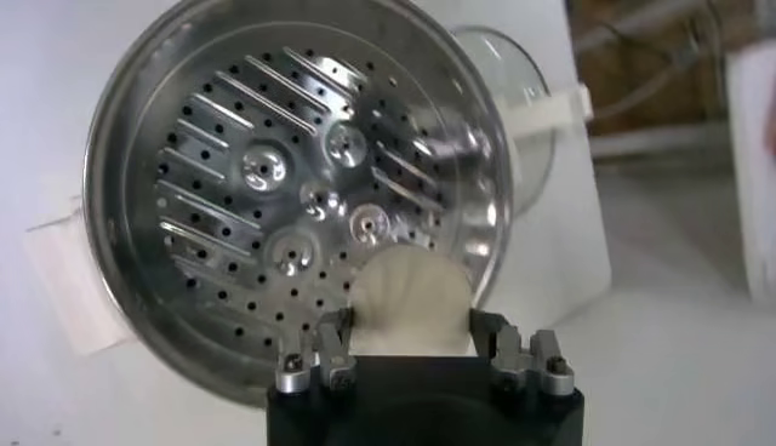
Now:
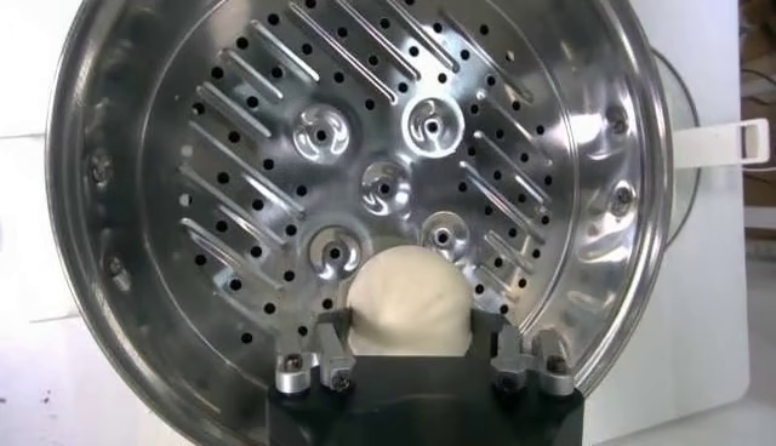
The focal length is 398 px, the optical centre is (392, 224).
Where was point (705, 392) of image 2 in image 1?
[583, 292]
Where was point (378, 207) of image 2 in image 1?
[317, 214]
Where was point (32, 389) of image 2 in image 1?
[41, 426]
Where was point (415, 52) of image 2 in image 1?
[322, 93]
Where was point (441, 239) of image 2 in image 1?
[367, 227]
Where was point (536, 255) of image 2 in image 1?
[438, 223]
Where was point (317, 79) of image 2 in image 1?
[251, 127]
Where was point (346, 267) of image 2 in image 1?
[302, 262]
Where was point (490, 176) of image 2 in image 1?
[395, 174]
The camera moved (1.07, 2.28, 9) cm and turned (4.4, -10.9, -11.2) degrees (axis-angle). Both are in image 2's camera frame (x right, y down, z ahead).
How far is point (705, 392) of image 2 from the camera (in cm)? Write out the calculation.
Same point in image 1: (583, 292)
Lens distortion: small
Corrected for the turn = (583, 292) rotated by (-4.4, 10.9, 11.2) degrees = (668, 383)
Shift in x = 668 - 705 = -37 px
Pixels from centre = 668 - 392 = 276 px
Depth = (focal length × move right - pixels from centre × move ahead) / shift = (398 × 1.07 - 276 × 9) / (-37) = (425.86 - 2484) / (-37) = -2058.14 / (-37) = 55.6 cm
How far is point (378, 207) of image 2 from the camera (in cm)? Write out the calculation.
Same point in image 1: (317, 214)
Lens distortion: small
Corrected for the turn = (317, 214) rotated by (-4.4, 10.9, 11.2) degrees = (393, 238)
Shift in y = 238 - 207 = 31 px
Pixels from centre = 238 - 224 = 14 px
Depth = (focal length × move down - pixels from centre × move ahead) / shift = (398 × 2.28 - 14 × 9) / 31 = (907.44 - 126) / 31 = 781.44 / 31 = 25.2 cm
